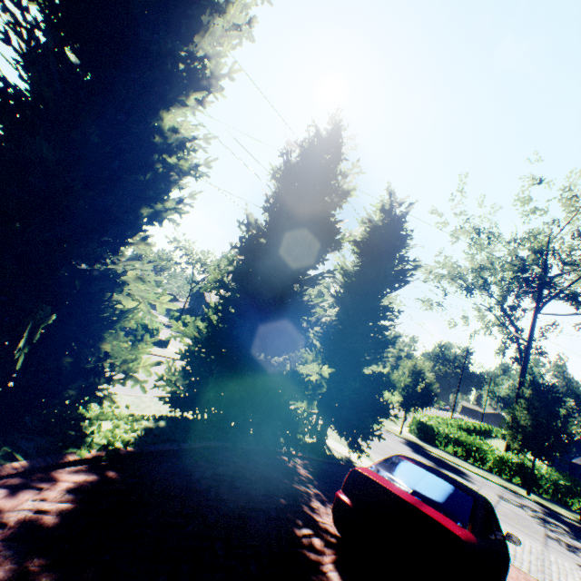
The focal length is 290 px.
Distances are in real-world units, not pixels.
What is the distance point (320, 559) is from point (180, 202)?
21.4ft

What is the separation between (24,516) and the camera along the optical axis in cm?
270

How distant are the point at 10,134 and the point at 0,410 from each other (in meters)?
3.82

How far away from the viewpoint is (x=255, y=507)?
4527 millimetres

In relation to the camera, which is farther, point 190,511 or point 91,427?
point 91,427

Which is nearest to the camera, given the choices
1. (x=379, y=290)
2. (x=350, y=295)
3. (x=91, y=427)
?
(x=91, y=427)

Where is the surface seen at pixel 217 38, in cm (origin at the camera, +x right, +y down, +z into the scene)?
(-132, -454, 523)

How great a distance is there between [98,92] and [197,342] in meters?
6.15

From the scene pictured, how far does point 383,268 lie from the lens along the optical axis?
39.3ft

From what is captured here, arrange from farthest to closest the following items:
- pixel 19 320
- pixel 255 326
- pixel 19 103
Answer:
pixel 255 326 → pixel 19 103 → pixel 19 320

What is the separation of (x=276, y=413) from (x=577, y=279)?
26.9 metres

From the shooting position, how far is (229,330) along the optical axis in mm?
8062

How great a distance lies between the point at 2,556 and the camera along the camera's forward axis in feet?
7.39

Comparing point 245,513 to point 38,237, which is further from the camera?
point 245,513

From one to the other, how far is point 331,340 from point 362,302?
7.80ft

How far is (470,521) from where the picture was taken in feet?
12.8

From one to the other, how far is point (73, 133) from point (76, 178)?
2.20ft

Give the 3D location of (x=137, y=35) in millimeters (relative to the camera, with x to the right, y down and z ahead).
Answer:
(-2349, -3910, 4461)

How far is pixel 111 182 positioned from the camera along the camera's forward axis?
4.74 metres

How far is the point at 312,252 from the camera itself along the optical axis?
28.6 feet

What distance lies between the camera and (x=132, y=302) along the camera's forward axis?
211 inches

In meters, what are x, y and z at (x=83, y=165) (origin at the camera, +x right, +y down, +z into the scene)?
(-3.04, -1.84, 4.28)

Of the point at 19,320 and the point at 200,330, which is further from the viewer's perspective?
the point at 200,330
